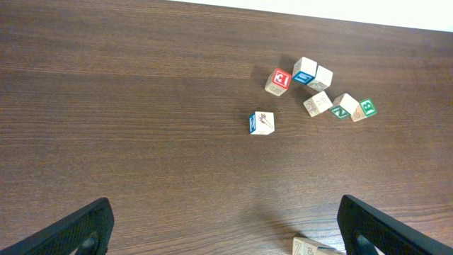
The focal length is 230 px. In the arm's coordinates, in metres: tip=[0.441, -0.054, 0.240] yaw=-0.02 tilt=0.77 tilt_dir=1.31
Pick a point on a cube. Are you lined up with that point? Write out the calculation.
Cube: pixel (260, 120)
Where the gripper would land, going straight down: (186, 200)
Error right in the image: about 0.104 m
Error up in the image: about 0.119 m
Image right, in the arm's axes = (cos(yaw), sin(yaw)) = (cos(-0.02), sin(-0.02)) = (1.000, -0.020)
Image up, in the arm's axes = (-sin(yaw), cos(yaw)) = (0.020, 1.000)
Move = error right * image right + error up * image up = 0.104 * (1.000, -0.020) + 0.119 * (0.020, 1.000) = (0.106, 0.117) m
Goal = tip + move = (0.441, -0.054) + (0.106, 0.117) = (0.547, 0.063) m
Length of the move = sqrt(0.106^2 + 0.117^2) = 0.158 m
Lined up (within 0.02 m)? 0.158 >= 0.02, so no
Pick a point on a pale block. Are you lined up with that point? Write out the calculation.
Pale block: pixel (318, 103)
Where the gripper would land, going straight down: (186, 200)
Error right in the image: about 0.212 m
Error up in the image: about 0.157 m
Image right, in the arm's axes = (cos(yaw), sin(yaw)) = (cos(-0.02), sin(-0.02)) = (1.000, -0.020)
Image up, in the arm's axes = (-sin(yaw), cos(yaw)) = (0.020, 1.000)
Move = error right * image right + error up * image up = 0.212 * (1.000, -0.020) + 0.157 * (0.020, 1.000) = (0.215, 0.153) m
Goal = tip + move = (0.441, -0.054) + (0.215, 0.153) = (0.656, 0.099) m
Length of the move = sqrt(0.215^2 + 0.153^2) = 0.264 m
Lined up (within 0.02 m)? 0.264 >= 0.02, so no
